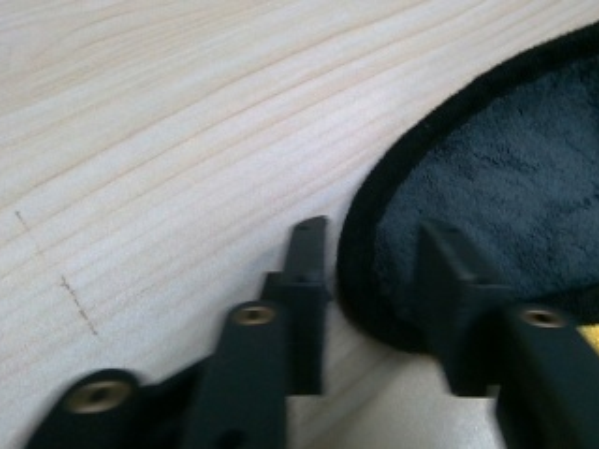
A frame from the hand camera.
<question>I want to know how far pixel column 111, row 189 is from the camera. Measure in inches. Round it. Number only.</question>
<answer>5</answer>
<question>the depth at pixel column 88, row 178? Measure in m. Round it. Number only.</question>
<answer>0.13</answer>
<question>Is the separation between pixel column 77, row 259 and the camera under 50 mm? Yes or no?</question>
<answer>no</answer>
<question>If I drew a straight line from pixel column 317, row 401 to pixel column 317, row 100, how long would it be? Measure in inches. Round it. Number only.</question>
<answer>4</answer>
